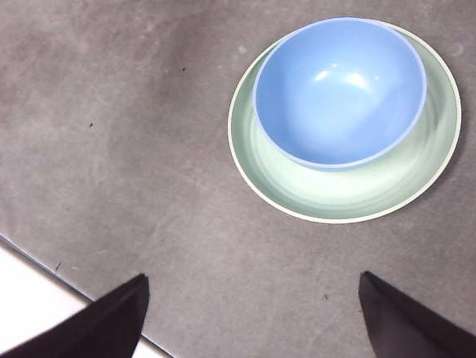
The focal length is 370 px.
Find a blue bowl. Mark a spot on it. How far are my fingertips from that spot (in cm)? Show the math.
Where the fingertips would meet: at (256, 284), depth ≈ 12.3 cm
Blue bowl: at (339, 91), depth ≈ 36.5 cm
Forward = object depth - fingertip depth = 36.5 - 12.3 = 24.2 cm
Right of the fingertips ≈ 8.3 cm
Down from the fingertips ≈ -13.2 cm
Distance = sqrt(forward^2 + right^2 + down^2) = sqrt(24.2^2 + 8.3^2 + (-13.2)^2) = 28.8 cm
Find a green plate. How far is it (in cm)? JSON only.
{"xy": [346, 191], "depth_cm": 33.0}
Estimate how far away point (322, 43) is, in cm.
34.4
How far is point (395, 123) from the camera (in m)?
0.328
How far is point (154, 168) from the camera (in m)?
0.383
